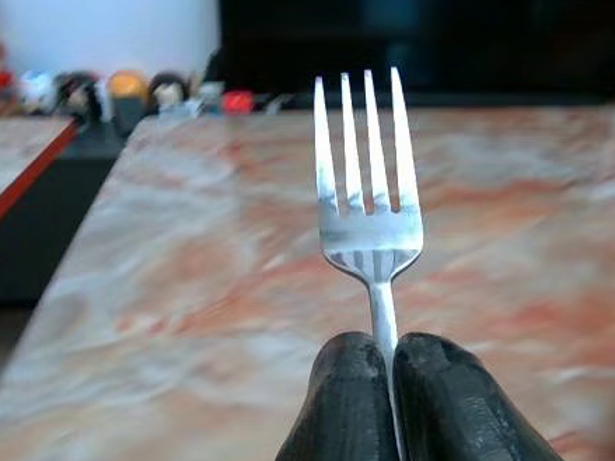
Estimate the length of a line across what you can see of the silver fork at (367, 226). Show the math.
Actual span: about 2.3 cm
Edge pixels: (319, 232), (421, 220)
Span in pixels = sqrt((421 - 319)^2 + (232 - 220)^2) = 103 px
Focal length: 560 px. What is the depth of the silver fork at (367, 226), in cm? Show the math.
Depth = focal length * actual span / span in pixels = 560 * 2.3 / 103 = 12.5 cm
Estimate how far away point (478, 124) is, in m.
0.855
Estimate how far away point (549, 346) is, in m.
0.360
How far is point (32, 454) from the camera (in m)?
0.276
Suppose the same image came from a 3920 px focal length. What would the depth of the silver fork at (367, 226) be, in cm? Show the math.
Depth = focal length * actual span / span in pixels = 3920 * 2.3 / 103 = 87.5 cm
